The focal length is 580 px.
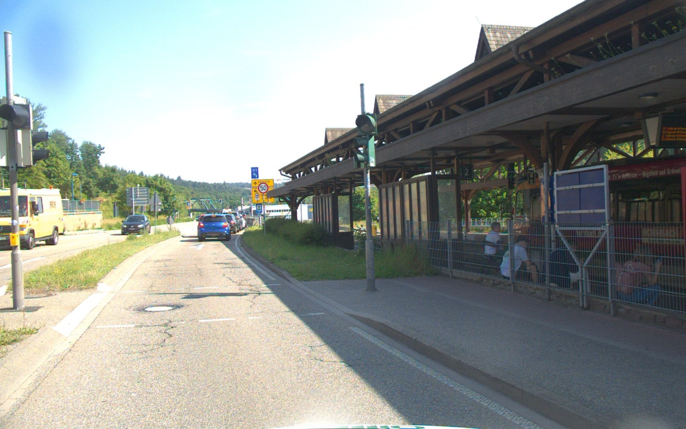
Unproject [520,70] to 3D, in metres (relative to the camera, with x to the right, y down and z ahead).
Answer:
(3.84, -2.99, 12.88)

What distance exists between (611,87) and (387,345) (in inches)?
172

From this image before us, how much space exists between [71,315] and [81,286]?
303 centimetres

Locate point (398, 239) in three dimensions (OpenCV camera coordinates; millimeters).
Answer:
(1469, 808, 17073)

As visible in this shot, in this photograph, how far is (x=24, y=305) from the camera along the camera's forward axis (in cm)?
938

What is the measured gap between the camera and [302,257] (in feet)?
55.4

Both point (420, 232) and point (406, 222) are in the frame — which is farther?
point (406, 222)

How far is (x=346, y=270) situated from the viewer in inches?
536

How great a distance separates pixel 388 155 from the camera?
52.1 feet

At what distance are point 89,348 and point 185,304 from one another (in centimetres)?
333

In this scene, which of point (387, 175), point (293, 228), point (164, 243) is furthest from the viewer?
point (164, 243)

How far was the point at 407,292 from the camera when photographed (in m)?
10.8

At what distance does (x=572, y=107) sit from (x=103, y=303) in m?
8.56

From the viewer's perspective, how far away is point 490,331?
22.9 ft

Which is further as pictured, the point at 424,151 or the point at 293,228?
the point at 293,228

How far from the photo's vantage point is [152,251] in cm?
2364

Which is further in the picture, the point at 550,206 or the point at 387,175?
the point at 387,175

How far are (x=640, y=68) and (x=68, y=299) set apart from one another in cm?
1007

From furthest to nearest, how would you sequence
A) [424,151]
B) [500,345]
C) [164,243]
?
[164,243] → [424,151] → [500,345]

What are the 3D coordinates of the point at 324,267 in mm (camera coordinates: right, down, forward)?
(-602, 1328, 14281)

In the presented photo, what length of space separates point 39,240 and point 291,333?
24.9 m

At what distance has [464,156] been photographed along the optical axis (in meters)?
16.8

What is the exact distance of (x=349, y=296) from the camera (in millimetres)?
10421
